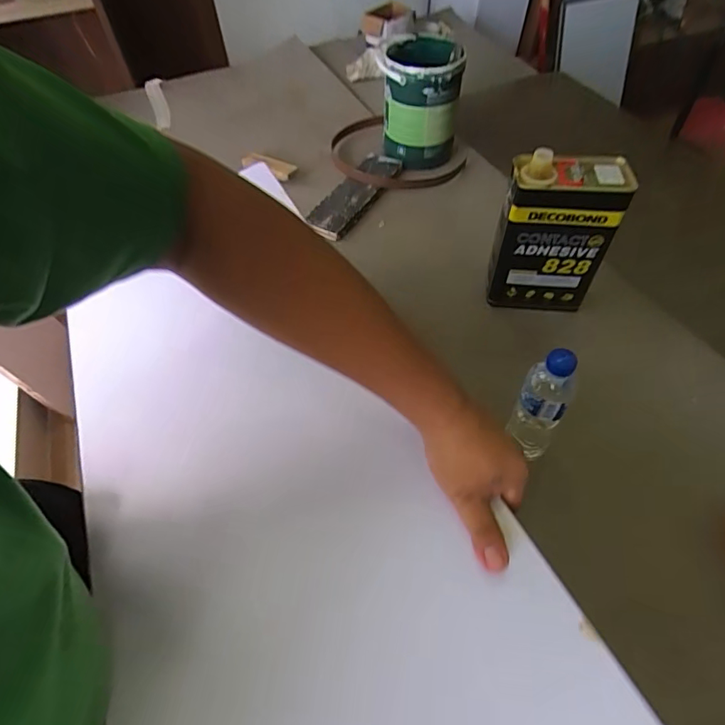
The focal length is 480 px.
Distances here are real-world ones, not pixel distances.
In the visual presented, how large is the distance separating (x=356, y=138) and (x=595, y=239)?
28.45 inches

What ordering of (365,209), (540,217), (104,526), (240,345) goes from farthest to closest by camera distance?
1. (365,209)
2. (540,217)
3. (240,345)
4. (104,526)

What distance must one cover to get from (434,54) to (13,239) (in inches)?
42.06

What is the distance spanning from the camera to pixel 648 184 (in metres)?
0.929

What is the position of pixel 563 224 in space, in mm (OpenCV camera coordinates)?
(297, -204, 716)

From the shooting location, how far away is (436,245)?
36.14 inches

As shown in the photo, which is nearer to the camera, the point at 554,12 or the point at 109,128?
the point at 109,128

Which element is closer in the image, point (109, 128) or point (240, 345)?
point (109, 128)

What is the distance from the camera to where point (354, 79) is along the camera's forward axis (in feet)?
4.726

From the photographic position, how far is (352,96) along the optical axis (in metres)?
1.392

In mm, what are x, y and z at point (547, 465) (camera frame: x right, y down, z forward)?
(286, 159, 748)

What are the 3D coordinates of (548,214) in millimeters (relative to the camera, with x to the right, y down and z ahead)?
(271, -215, 707)

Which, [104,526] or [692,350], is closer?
[104,526]

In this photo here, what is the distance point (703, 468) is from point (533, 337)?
12.54 inches

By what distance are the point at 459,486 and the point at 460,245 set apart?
1.923 feet

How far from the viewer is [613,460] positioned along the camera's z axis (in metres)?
0.719

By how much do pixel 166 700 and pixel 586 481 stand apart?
602 mm

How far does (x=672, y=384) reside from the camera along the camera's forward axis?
783 mm

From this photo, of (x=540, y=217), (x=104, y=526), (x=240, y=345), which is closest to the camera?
(x=104, y=526)

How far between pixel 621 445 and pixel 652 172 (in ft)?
1.944

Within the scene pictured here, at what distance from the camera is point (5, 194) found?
0.208 m

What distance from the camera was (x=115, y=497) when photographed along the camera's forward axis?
1.545 feet

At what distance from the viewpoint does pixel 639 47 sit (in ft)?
6.095
